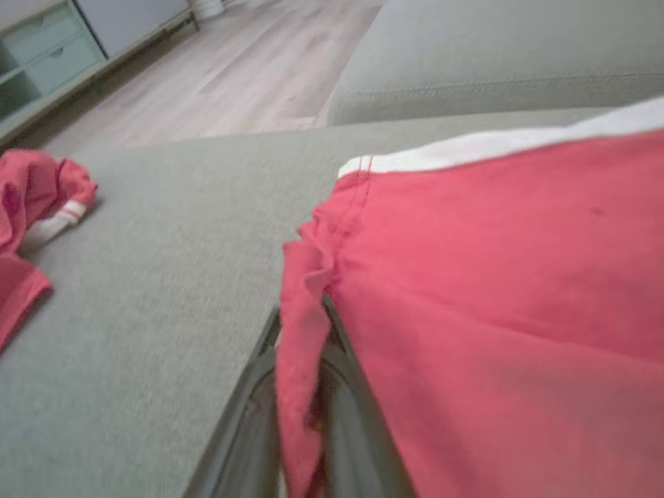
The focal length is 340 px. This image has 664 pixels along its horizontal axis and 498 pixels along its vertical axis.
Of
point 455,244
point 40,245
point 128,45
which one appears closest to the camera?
point 455,244

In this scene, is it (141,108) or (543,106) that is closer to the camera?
(543,106)

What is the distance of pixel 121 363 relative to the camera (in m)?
0.167

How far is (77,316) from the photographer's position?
196 millimetres

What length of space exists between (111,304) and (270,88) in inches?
56.56

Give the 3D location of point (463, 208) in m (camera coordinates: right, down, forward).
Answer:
(0.063, -0.019, 0.173)

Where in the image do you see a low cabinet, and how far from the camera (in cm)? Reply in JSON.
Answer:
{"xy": [7, 76], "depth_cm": 147.3}

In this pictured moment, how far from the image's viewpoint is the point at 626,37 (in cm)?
37.9

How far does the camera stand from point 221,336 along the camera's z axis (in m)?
0.167

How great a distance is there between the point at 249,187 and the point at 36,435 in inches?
7.83

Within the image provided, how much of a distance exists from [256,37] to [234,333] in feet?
7.561

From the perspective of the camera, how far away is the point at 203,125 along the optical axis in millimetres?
1344

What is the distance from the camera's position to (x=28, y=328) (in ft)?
0.651

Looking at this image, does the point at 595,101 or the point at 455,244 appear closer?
the point at 455,244

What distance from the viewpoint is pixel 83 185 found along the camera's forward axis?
0.282 meters

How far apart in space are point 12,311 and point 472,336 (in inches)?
10.68

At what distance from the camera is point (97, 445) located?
141mm

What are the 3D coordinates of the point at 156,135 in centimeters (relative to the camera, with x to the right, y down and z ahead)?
(-72.6, -47.2, 138.8)
